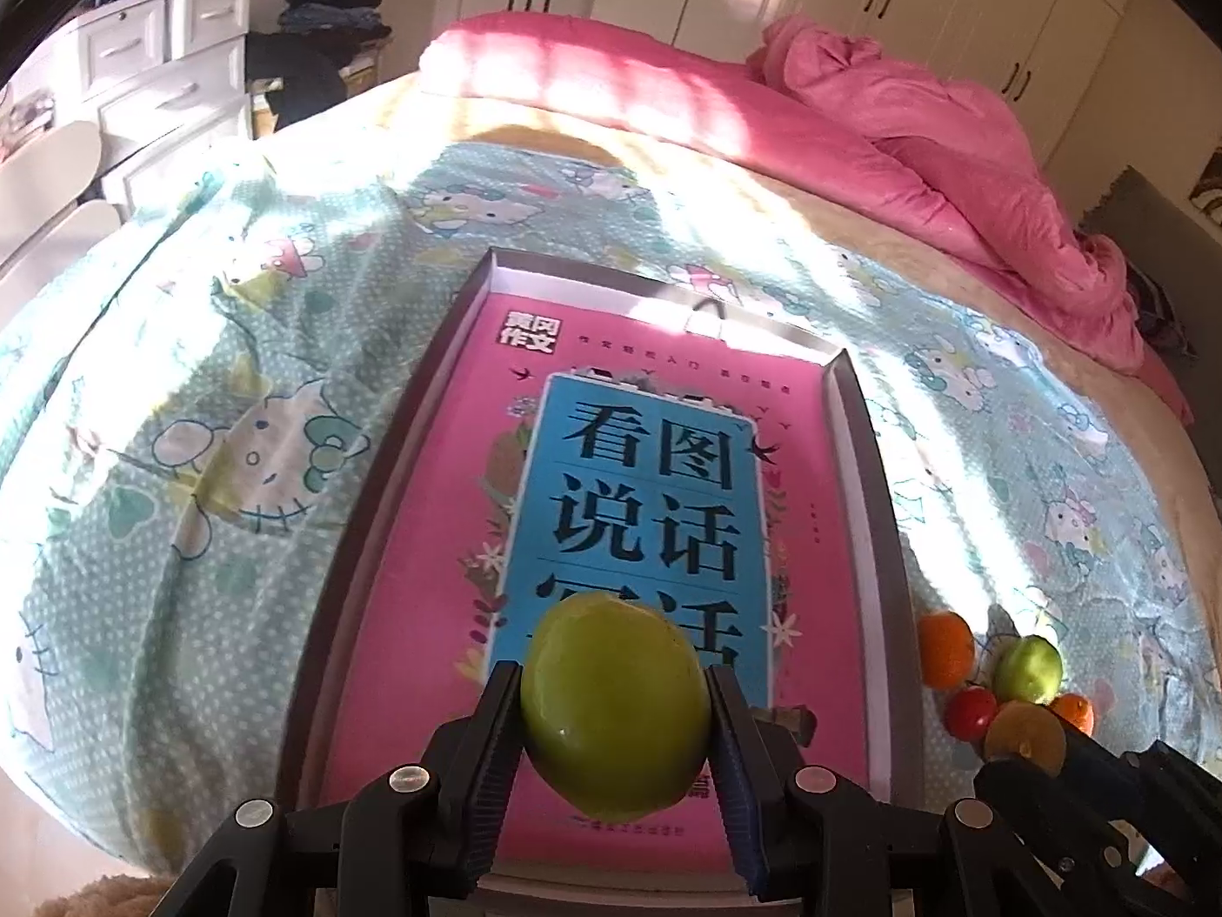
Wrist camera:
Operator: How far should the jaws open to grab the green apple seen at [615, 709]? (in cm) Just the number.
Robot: 3.6
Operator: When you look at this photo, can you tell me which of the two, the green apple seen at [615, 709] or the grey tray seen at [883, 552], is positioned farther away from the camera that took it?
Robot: grey tray
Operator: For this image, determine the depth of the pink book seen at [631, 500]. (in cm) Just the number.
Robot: 23.6
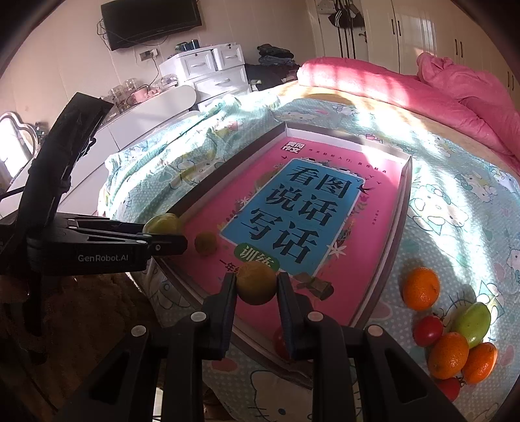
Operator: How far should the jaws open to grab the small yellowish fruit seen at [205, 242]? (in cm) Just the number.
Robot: 2.4
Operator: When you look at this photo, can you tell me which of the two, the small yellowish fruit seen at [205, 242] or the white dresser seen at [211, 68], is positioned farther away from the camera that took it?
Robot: white dresser
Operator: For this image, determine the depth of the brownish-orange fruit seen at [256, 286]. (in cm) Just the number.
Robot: 10.7
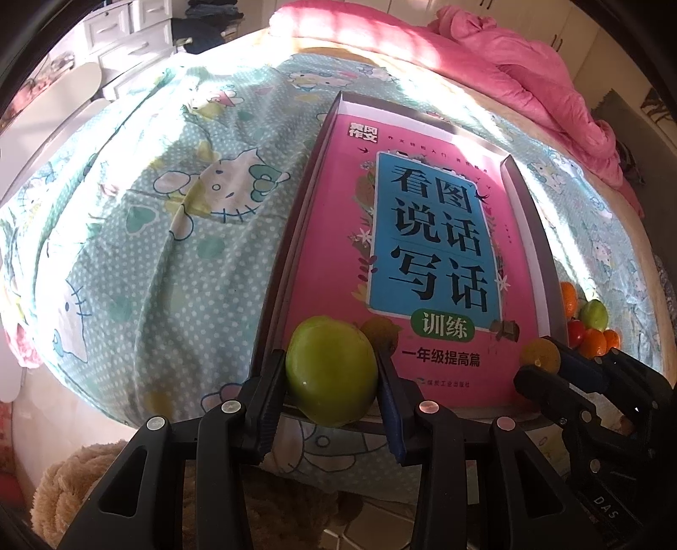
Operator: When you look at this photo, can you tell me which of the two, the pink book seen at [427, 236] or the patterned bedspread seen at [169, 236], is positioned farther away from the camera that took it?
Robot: pink book
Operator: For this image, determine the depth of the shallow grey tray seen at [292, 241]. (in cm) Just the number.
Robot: 15.9
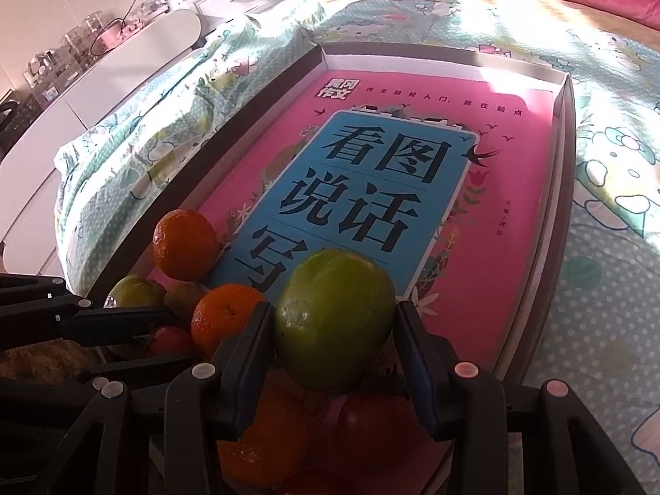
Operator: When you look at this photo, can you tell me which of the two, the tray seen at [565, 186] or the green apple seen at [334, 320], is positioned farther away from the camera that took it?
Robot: tray
